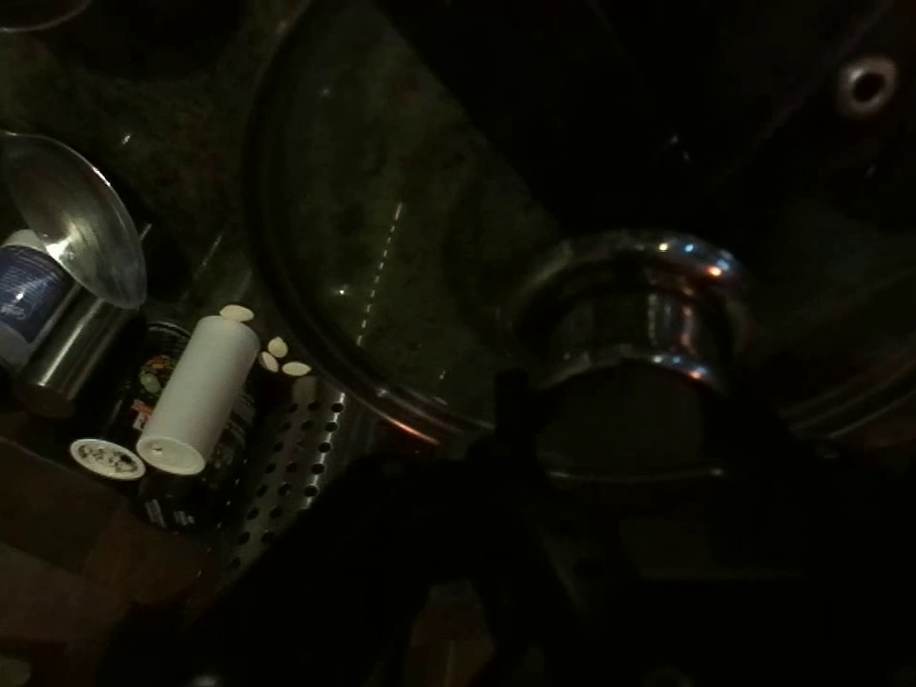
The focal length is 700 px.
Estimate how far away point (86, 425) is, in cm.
39.6
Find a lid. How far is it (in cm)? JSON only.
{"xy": [97, 454], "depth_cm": 40.2}
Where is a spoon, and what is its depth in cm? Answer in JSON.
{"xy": [68, 201], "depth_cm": 35.3}
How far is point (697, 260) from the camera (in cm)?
15.7
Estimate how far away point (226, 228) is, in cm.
37.8
